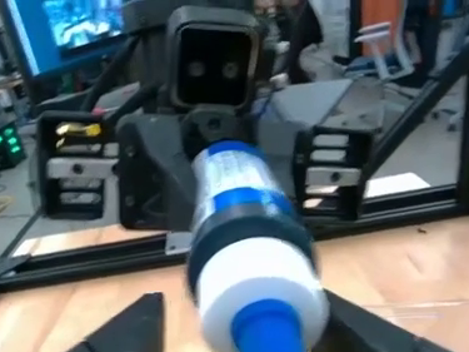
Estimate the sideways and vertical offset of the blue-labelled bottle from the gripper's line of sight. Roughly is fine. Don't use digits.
Right by zero centimetres; up by two centimetres.

